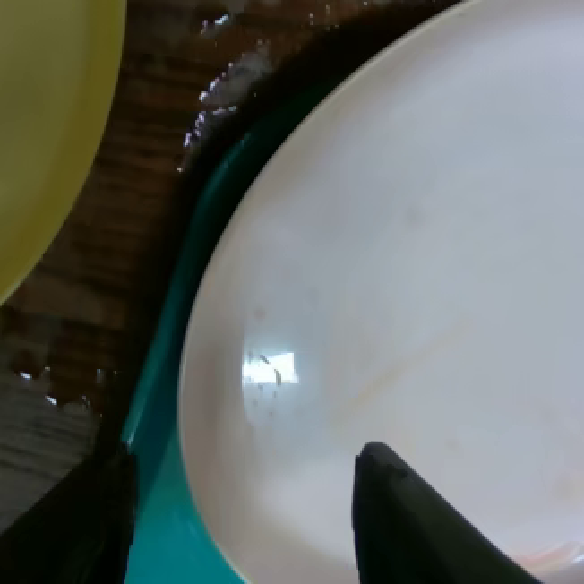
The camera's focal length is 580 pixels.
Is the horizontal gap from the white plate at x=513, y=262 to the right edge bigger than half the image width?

No

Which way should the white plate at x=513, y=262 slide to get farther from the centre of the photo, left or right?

Right

